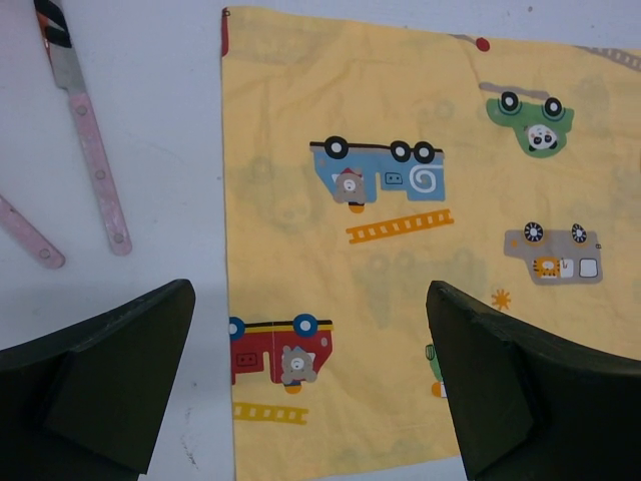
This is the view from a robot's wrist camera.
the pink-handled knife at [65, 65] ahead of fingertips along the tool axis: 18.5 centimetres
fingertip distance (the yellow placemat at [399, 159]): 20.4 centimetres
end effector lateral offset to the pink-handled knife at [65, 65]: left: 17.3 centimetres
